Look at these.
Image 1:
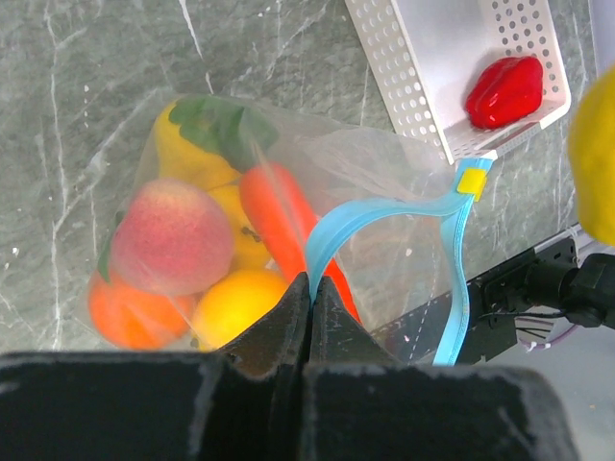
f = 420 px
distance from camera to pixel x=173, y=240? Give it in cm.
25.2 cm

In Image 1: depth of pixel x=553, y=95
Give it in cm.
48.8 cm

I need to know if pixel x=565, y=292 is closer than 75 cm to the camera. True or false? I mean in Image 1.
true

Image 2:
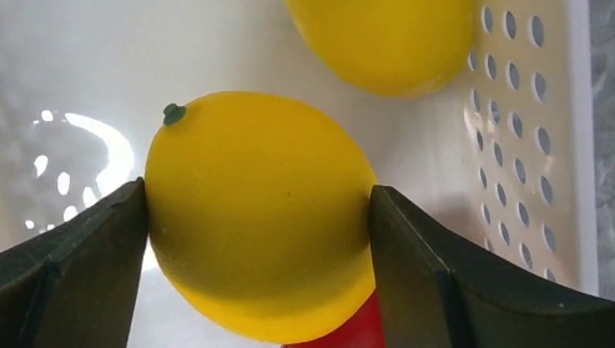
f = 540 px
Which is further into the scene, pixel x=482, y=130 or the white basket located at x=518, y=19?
pixel x=482, y=130

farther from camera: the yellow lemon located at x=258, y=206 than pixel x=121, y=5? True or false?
false

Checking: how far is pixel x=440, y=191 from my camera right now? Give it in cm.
22.7 cm

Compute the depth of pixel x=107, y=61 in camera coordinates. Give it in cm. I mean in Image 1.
36.1 cm

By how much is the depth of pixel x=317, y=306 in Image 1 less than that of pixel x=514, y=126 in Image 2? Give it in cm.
5.6 cm

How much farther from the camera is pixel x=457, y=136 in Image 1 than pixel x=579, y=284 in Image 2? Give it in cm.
35.3 cm

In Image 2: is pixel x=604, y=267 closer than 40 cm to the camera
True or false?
true

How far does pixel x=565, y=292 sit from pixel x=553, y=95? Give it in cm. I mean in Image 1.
25.2 cm

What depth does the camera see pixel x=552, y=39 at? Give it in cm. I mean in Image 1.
46.1 cm

